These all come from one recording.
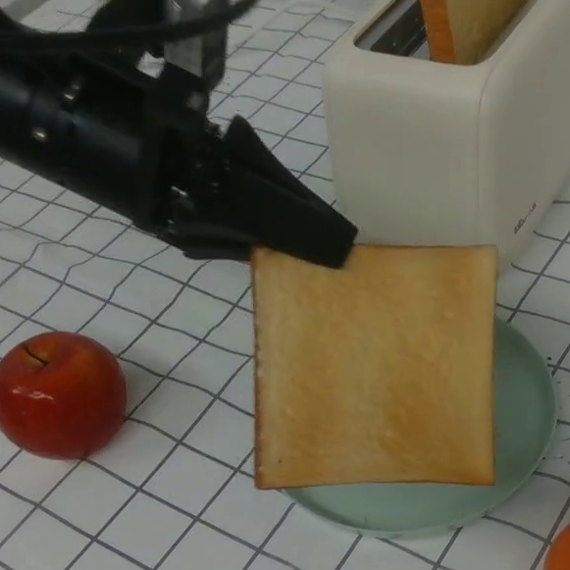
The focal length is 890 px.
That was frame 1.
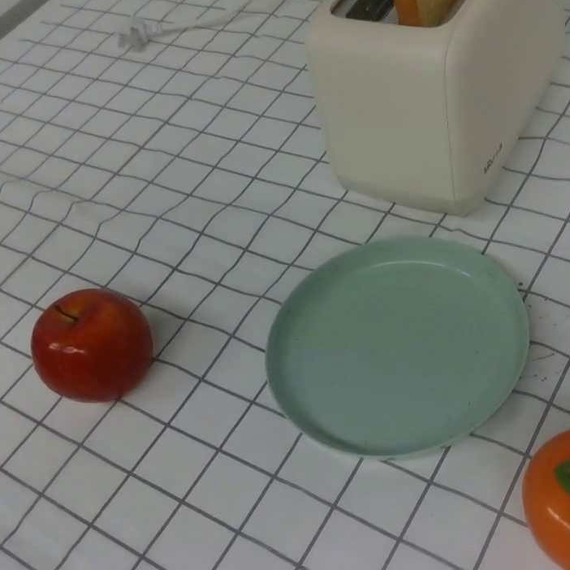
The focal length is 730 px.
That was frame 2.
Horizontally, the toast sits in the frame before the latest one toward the right.
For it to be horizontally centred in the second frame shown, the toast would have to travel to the left.
